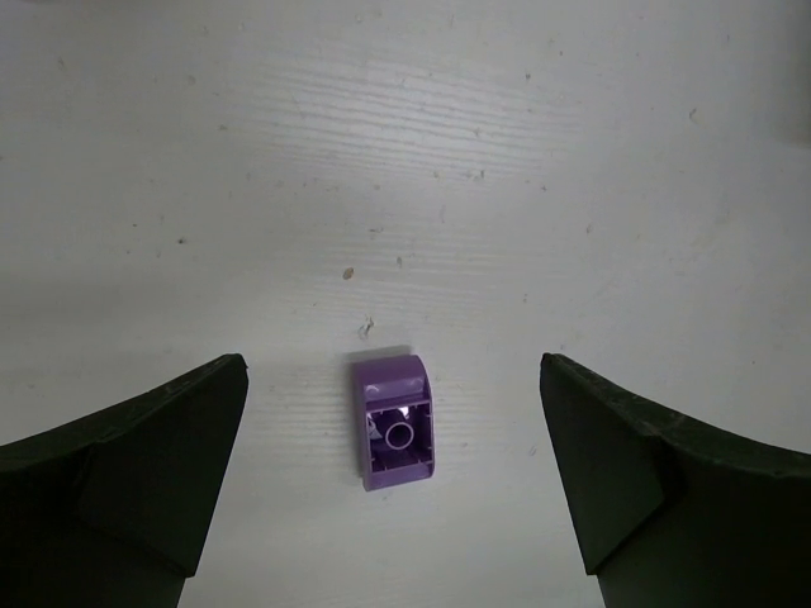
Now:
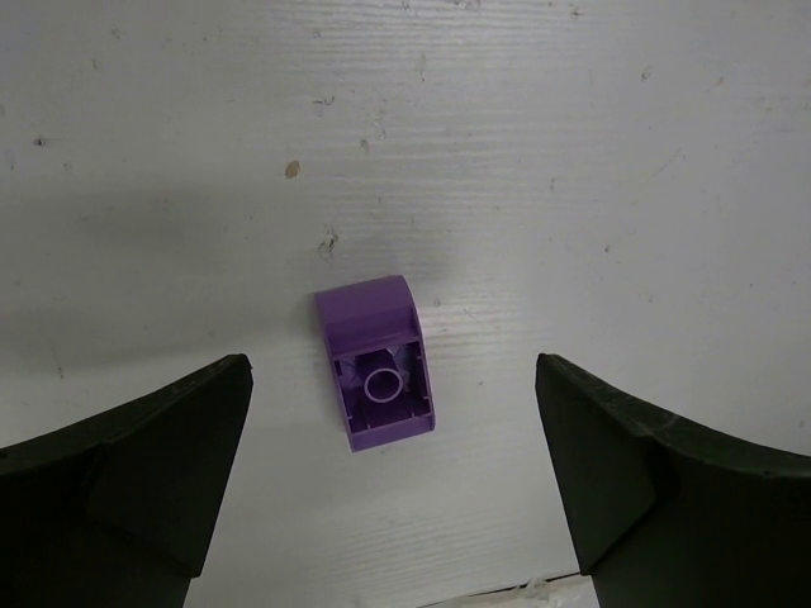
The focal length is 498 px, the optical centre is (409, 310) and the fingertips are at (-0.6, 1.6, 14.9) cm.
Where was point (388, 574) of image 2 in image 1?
out of view
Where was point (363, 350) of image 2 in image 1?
[387, 407]
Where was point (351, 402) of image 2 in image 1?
[373, 448]
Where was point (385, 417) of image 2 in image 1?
[397, 462]
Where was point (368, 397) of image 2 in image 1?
[387, 444]
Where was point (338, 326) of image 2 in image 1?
[370, 387]
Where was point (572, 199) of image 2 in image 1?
[537, 309]
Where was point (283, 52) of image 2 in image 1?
[353, 197]
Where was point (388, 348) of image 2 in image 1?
[403, 408]
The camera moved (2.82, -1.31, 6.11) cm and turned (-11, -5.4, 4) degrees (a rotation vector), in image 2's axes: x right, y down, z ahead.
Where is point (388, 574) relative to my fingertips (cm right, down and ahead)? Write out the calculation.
In image 1: out of view, so can't triangulate
Depth ≈ 22.7 cm
Right of the camera = (x − centre x) × depth ÷ focal length = (388 − 409) × 22.7 ÷ 498 = -1.0 cm
Down from the camera = (y − centre y) × depth ÷ focal length = (574 − 310) × 22.7 ÷ 498 = 12.0 cm
From the fingertips = (right, down, depth) − fingertips = (-1.0, 12.0, 22.7) − (-0.6, 1.6, 14.9) = (-0.4, 10.4, 7.8) cm
Is that point where the fingertips would close? no
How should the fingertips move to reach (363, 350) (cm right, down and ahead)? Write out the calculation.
In image 1: (387, 407)
Lens distortion: small
Corrected for the turn = (387, 407) rotated by (11, 5.4, -4) degrees = (437, 310)
Shift in x = 437 − 363 = 74 px
Pixels from centre = 437 − 409 = 28 px
Depth = (focal length × move right − pixels from centre × move ahead) ÷ shift = (498 × 2.82 − 28 × 6.11) ÷ 74 = (1404.36 − 171.08) ÷ 74 = 1233.28 ÷ 74 = 16.7 cm
Right of the camera = (x − centre x) × depth ÷ focal length = (363 − 409) × 16.7 ÷ 498 = -1.5 cm
Down from the camera = (y − centre y) × depth ÷ focal length = (350 − 310) × 16.7 ÷ 498 = 1.3 cm
From the fingertips = (right, down, depth) − fingertips = (-1.5, 1.3, 16.7) − (-0.6, 1.6, 14.9) = (-0.9, -0.3, 1.8) cm
Is that point where the fingertips would close? maybe
